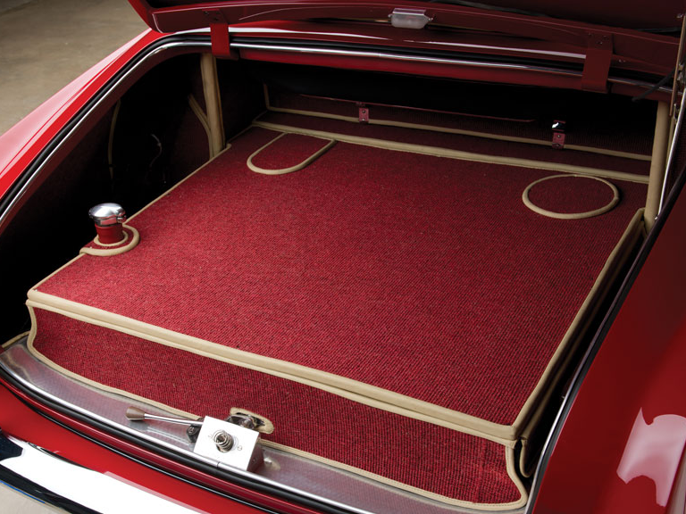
**Tell me how far into the scene the trunk latch located at (221, 435) sits, measured from the camera. Give it in m. Just the number.**
1.7

**Based on this photo, what's the distance between the open trunk located at (334, 273) and the trunk latch located at (221, 435) in m? Just the number.**
0.3

**What is the maximum extent of the trunk latch located at (221, 435) in m? Just the number.**
0.2

